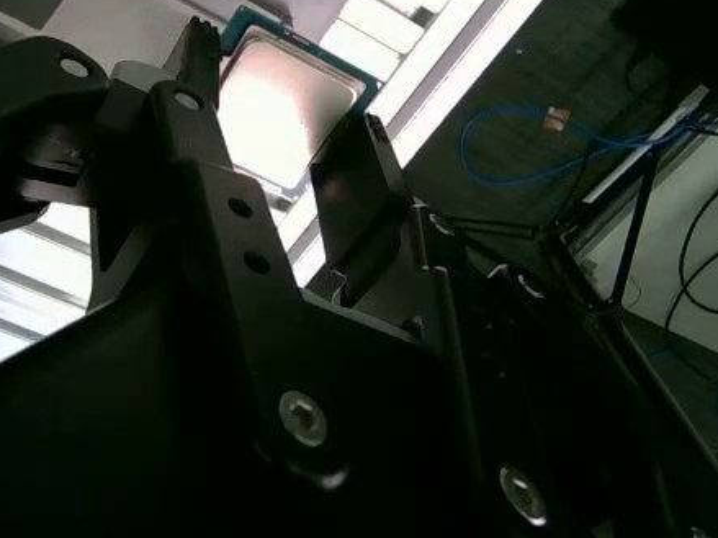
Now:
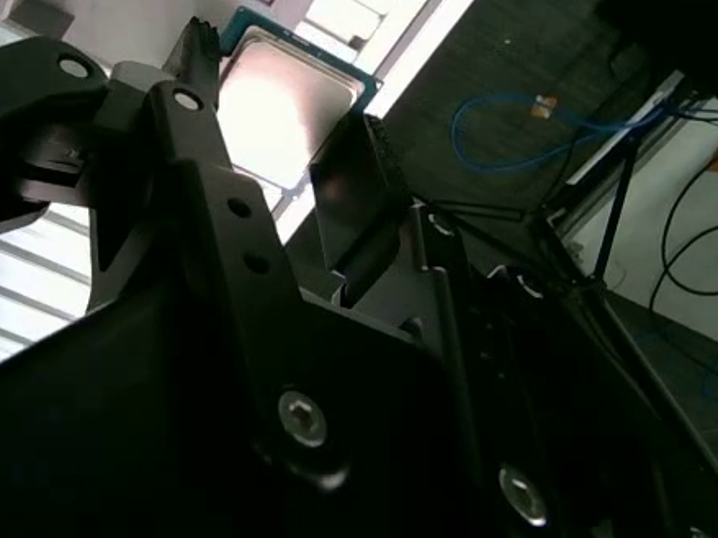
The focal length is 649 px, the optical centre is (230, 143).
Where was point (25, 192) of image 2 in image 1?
on the gripper
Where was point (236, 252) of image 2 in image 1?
on the gripper
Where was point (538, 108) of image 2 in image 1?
[551, 121]
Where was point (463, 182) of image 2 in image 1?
[472, 196]
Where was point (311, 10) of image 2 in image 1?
hidden
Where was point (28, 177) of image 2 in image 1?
on the gripper
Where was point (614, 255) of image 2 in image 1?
[631, 276]
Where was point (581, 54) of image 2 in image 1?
[596, 65]
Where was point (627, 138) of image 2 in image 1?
[647, 154]
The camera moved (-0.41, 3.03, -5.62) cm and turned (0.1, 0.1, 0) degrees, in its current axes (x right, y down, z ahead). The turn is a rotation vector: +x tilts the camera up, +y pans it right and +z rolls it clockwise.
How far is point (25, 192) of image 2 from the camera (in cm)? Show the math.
In image 1: it moves with the camera, so can't triangulate
Depth ≈ 10.7 cm
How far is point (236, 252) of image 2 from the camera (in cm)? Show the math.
In image 1: it moves with the camera, so can't triangulate
Depth ≈ 8.0 cm
